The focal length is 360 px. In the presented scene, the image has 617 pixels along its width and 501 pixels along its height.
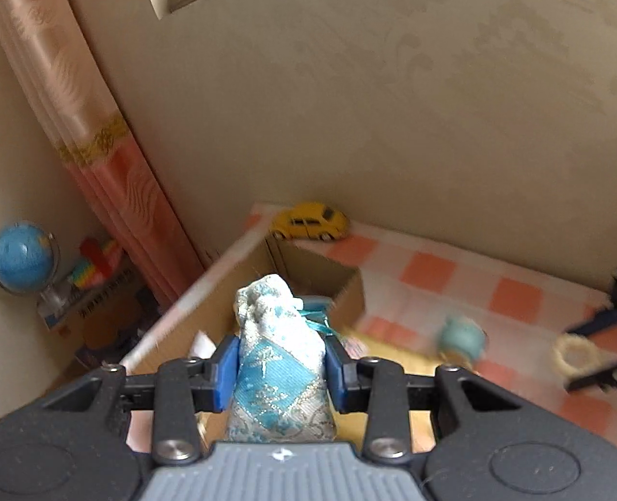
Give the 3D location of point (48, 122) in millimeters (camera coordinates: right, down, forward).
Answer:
(-577, -294, 620)

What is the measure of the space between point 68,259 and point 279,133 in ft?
3.008

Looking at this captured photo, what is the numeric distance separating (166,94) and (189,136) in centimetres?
9.3

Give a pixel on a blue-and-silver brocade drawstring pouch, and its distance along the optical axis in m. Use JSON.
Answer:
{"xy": [281, 368], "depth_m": 0.123}

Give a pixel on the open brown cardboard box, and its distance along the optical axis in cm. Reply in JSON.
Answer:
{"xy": [315, 279], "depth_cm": 41.0}

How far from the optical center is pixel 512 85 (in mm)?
269

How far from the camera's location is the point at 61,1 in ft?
1.593

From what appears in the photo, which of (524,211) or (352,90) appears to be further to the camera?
(352,90)

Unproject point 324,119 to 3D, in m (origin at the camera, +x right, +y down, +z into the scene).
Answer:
(0.022, -0.163, 0.433)

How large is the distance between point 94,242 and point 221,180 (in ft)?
2.112

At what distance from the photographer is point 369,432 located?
66 mm

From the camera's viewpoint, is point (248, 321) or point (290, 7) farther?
point (290, 7)

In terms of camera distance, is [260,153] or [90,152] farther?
[90,152]

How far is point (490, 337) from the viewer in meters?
0.325

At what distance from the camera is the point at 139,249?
820mm

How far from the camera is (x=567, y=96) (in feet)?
0.783

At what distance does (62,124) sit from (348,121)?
0.590m

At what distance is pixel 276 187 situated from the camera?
580 mm

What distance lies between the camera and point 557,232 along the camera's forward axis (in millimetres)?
331
